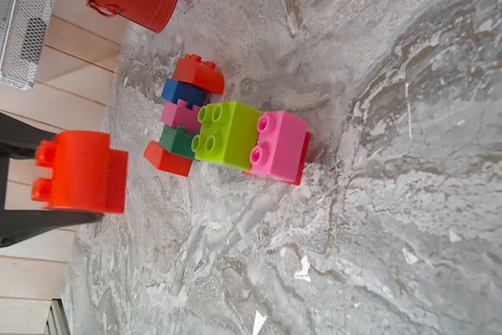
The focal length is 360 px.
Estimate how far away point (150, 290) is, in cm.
36.3
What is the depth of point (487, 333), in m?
0.127
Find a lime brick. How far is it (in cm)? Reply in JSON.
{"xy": [227, 138], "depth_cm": 19.0}
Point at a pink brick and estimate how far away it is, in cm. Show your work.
Position in the image: (277, 162)
Opposite edges: (258, 140), (302, 151)
Span in pixels = sqrt((302 - 258)^2 + (151 - 140)^2) = 45 px
Physical span ≈ 2.5 cm
Depth = focal length * physical span / span in pixels = 360 * 2.5 / 45 = 20.0 cm
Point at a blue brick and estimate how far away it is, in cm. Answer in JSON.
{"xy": [178, 91], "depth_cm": 33.1}
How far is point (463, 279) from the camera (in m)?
0.136
